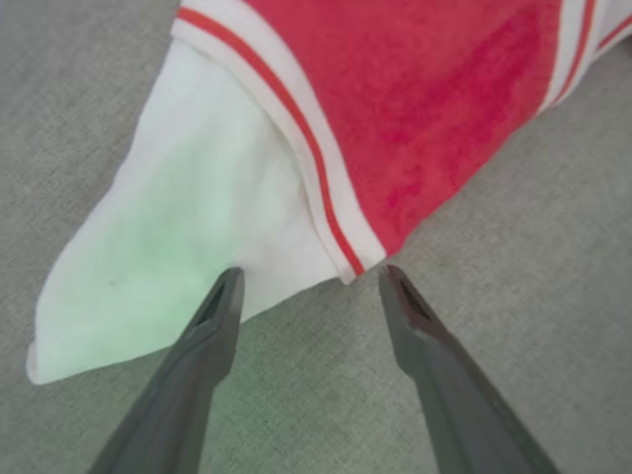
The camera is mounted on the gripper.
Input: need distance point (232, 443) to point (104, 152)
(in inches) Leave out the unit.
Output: 5.8
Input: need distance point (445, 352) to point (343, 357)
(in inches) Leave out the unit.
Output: 3.3
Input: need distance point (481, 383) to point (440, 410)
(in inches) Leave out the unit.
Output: 0.4
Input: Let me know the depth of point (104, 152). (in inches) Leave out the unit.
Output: 6.5
